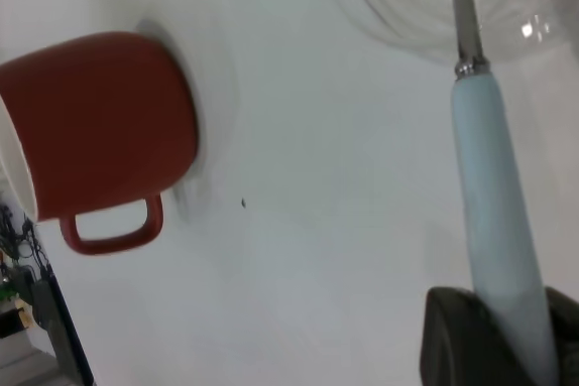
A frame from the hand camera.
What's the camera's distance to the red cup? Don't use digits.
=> twenty-nine centimetres
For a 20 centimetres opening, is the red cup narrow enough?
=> yep
